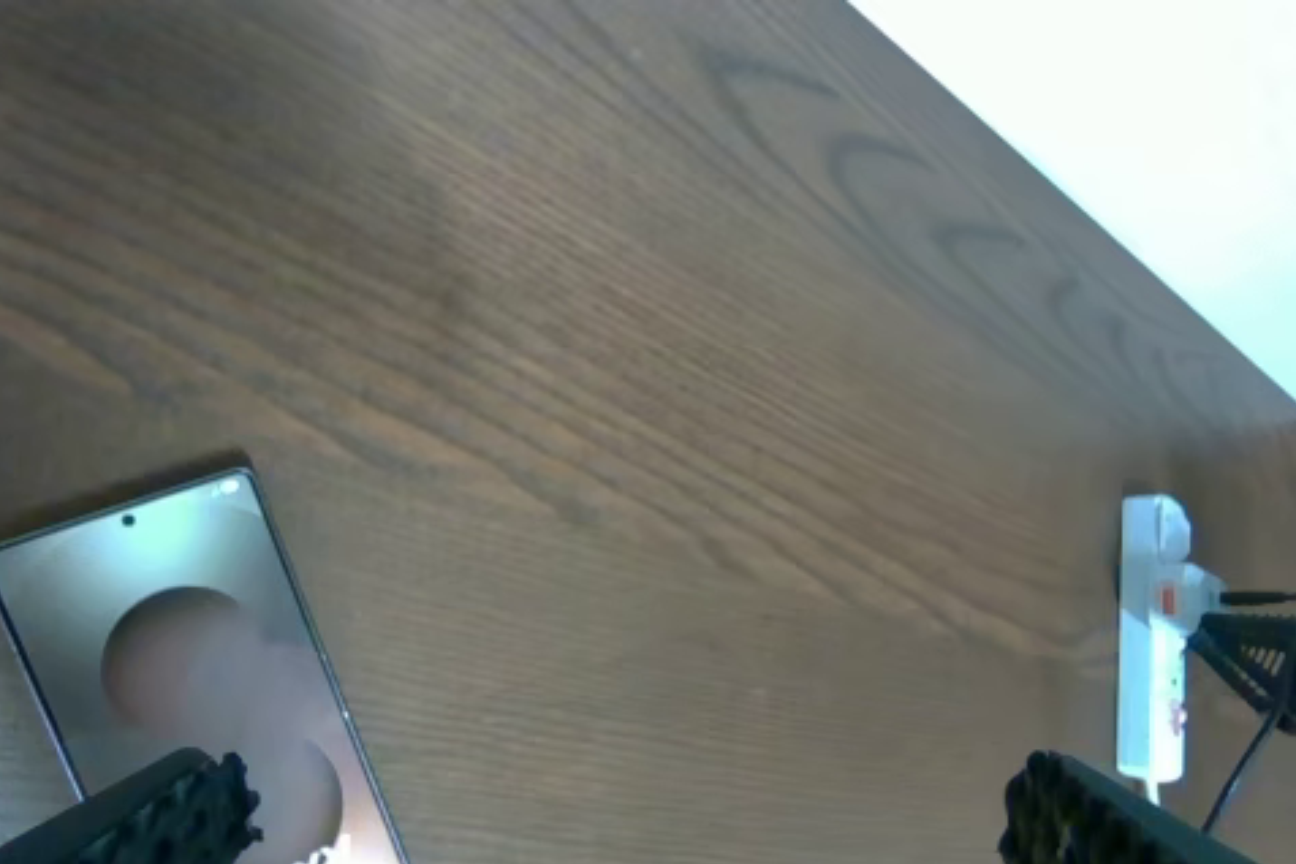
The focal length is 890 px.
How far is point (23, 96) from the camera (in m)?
0.27
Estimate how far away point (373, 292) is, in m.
0.33
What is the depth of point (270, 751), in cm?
28.2
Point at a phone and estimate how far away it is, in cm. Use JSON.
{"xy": [148, 599], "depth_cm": 26.8}
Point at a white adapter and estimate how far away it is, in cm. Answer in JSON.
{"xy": [1169, 593], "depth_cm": 62.5}
